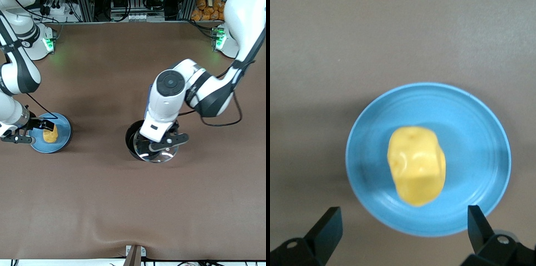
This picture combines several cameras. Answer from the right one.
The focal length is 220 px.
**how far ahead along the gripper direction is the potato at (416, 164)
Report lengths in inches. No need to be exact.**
3 inches.

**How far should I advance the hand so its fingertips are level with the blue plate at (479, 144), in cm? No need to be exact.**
About 10 centimeters, forward only.

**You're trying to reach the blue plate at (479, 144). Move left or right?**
Right.

